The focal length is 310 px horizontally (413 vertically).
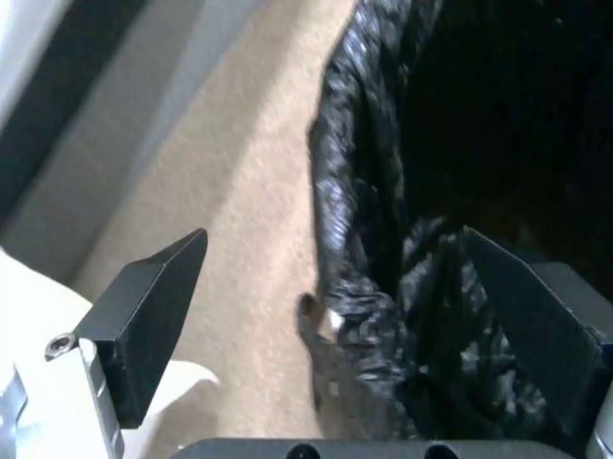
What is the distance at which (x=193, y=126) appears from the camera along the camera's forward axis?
0.486m

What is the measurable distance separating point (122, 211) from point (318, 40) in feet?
1.200

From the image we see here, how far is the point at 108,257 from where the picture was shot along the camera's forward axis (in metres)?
0.470

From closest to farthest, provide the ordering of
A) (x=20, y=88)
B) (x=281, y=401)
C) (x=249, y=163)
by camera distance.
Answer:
(x=20, y=88) < (x=281, y=401) < (x=249, y=163)

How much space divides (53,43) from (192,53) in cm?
27.4

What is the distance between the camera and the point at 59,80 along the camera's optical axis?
0.237 meters

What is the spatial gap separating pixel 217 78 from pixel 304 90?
5.83 inches

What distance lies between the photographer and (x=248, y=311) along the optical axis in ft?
1.289

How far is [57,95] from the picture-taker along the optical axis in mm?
242

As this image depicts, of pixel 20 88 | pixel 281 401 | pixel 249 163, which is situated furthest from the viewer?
pixel 249 163

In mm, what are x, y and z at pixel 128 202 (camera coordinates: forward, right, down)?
(457, -266, -32)

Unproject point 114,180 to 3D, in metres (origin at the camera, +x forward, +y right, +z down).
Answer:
(0.454, -0.284, -0.057)

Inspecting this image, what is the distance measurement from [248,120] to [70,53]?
0.849 feet

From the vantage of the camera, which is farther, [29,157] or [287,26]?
[287,26]

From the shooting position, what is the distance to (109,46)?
28.3cm

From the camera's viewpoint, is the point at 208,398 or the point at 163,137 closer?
the point at 208,398

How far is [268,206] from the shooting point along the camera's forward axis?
1.417 ft

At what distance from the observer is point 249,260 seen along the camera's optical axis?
412 millimetres

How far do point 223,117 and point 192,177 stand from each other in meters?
0.088

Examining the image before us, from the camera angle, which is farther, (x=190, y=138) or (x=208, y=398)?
(x=190, y=138)

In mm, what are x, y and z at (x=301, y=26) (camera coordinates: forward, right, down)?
(529, -14, -261)

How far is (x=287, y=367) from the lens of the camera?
0.367 meters

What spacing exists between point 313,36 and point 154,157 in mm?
292
